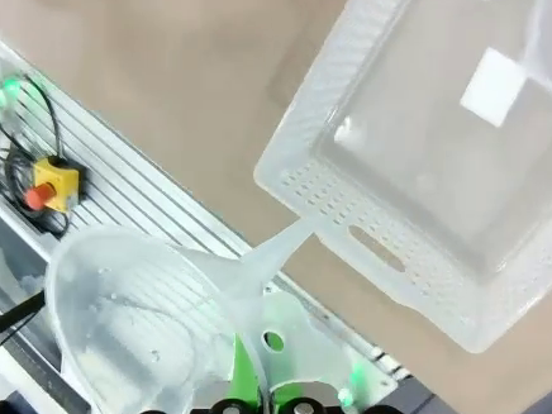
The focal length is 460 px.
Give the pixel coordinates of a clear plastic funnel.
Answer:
[137, 320]

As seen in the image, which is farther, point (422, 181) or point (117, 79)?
point (117, 79)

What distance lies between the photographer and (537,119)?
0.30 metres

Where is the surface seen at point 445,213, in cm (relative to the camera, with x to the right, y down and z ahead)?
(13.7, 0.4, 35.7)

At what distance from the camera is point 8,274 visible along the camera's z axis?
2.994 ft

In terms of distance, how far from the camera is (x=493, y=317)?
1.007 feet

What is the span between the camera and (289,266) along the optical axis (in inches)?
17.39

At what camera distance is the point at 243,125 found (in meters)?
0.42

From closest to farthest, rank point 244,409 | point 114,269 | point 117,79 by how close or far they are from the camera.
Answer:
point 244,409
point 114,269
point 117,79

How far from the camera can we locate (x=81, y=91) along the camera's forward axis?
0.50 metres

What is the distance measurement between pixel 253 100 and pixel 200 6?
10.4 centimetres

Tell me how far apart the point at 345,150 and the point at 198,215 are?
0.34 metres

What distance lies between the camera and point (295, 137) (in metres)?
0.35

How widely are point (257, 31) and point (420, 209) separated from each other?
0.20m

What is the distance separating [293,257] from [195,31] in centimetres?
23.5

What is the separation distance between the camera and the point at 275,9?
1.204 ft

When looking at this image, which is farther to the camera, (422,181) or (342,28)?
(422,181)

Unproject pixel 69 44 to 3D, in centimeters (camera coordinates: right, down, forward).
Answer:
(-24.1, -19.6, 48.5)
